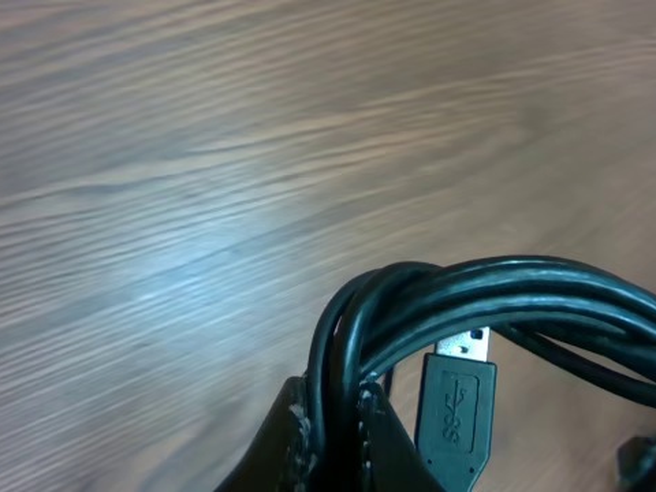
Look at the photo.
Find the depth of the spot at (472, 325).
9.6 cm
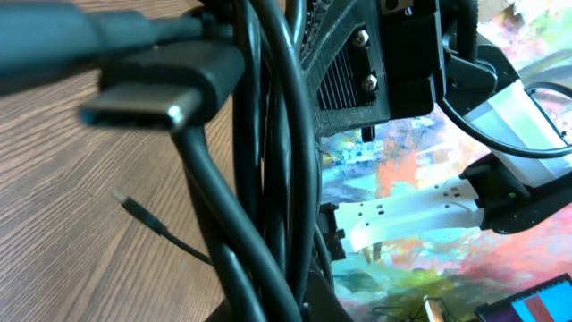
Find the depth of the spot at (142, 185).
40.4 cm
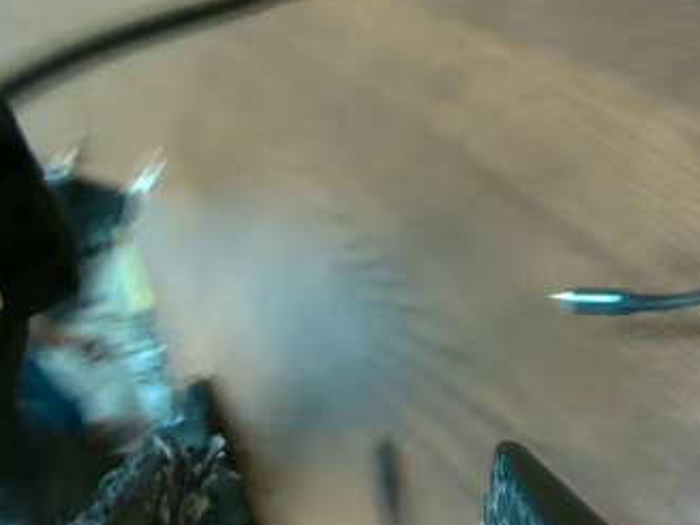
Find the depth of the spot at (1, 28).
78.8 cm
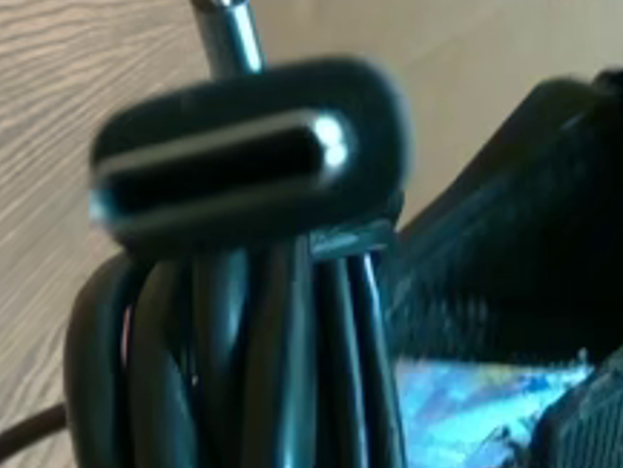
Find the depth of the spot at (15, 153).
50.7 cm
